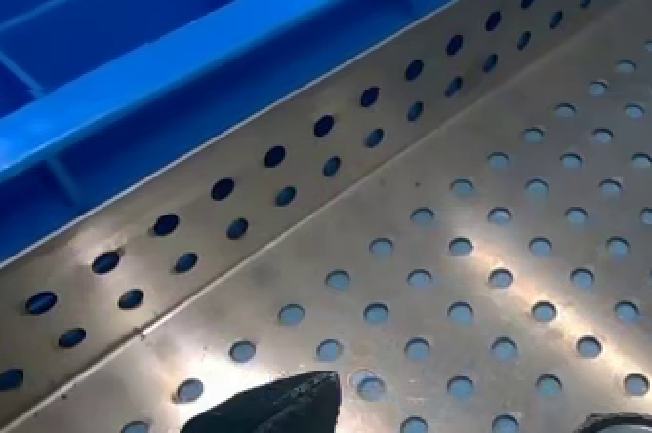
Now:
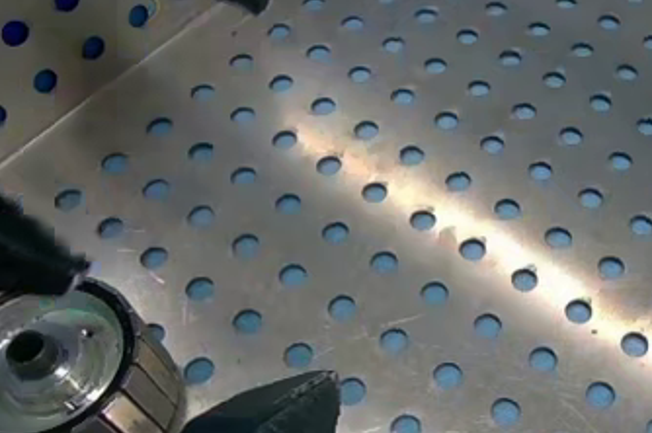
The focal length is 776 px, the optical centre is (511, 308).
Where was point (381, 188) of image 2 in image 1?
[555, 379]
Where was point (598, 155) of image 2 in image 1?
out of view
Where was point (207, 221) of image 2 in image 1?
[378, 395]
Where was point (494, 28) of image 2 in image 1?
out of view
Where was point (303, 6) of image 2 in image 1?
[488, 163]
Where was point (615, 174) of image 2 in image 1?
out of view
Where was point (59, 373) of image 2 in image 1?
out of view
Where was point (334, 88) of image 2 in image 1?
[514, 259]
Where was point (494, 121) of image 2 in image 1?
out of view
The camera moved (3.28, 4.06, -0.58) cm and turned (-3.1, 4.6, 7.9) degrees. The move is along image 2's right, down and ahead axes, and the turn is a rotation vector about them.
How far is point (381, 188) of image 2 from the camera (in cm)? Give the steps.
In image 1: (555, 379)
Lens distortion: small
Corrected for the turn = (555, 379) rotated by (3.1, -4.6, -7.9) degrees = (499, 334)
Disparity in y = 334 - 188 = 146 px
Pixels from centre = 334 - 308 = 26 px
Depth = (focal length * move down - pixels from centre * move ahead) / disparity = (776 * 4.06 - 26 * (-0.58)) / 146 = (3150.56 - (-15.08)) / 146 = 3165.64 / 146 = 21.7 cm
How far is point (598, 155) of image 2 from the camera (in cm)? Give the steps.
In image 1: out of view, so can't triangulate
Depth by eye: about 22.5 cm
